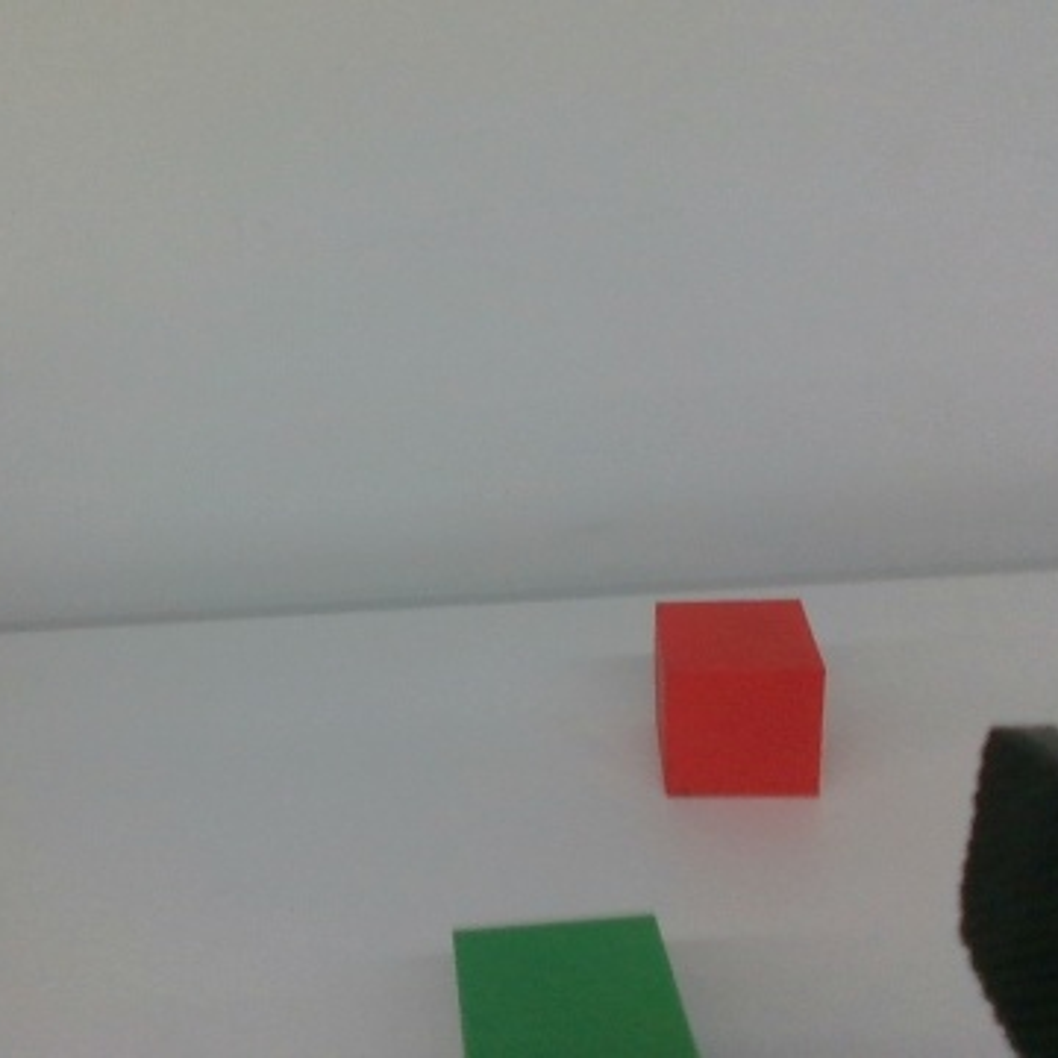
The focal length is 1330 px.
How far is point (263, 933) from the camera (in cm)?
40.1
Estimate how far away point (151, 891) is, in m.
0.423
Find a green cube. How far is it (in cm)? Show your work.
Location: (565, 988)
Endpoints: (461, 1003), (674, 985)
Apparent size = sqrt((674 - 461)^2 + (1003 - 985)^2) = 214 px
Real size ≈ 4.9 cm
Depth = focal length * real size / apparent size = 1330 * 4.9 / 214 = 30.5 cm
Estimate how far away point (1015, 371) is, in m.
0.584
